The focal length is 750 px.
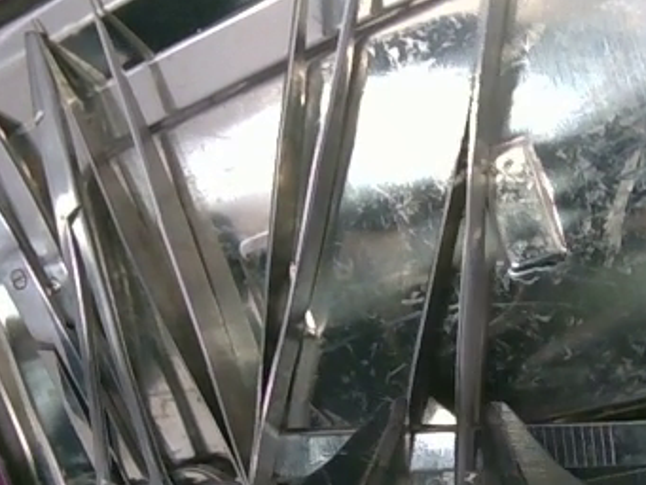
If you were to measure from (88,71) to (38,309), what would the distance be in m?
0.062

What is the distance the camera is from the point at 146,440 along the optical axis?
0.632ft

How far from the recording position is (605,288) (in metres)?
0.140

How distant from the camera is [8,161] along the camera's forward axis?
20.4 centimetres

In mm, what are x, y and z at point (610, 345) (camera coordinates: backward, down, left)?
(-140, 20, -57)

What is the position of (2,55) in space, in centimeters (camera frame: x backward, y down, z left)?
(-20.0, -4.4, 7.6)

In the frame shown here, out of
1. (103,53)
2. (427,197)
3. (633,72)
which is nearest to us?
(633,72)

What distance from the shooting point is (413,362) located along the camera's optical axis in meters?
0.159

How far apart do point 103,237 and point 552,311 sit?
0.112 metres

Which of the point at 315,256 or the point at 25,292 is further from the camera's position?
the point at 25,292

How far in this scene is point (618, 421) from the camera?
141 millimetres

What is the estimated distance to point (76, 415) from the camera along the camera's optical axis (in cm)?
20.5

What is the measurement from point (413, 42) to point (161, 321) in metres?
0.089

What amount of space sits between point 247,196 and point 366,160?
0.099 ft

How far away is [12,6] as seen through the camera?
0.194m

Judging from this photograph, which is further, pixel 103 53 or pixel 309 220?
pixel 103 53

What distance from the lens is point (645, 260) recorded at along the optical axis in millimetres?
136

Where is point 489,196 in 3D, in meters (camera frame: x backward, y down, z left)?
(-0.149, -0.009, -0.034)

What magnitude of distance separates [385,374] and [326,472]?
0.208ft

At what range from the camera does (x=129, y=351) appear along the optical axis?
0.637 ft

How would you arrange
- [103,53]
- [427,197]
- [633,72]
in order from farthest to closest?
[103,53]
[427,197]
[633,72]

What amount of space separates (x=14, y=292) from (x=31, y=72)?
56mm
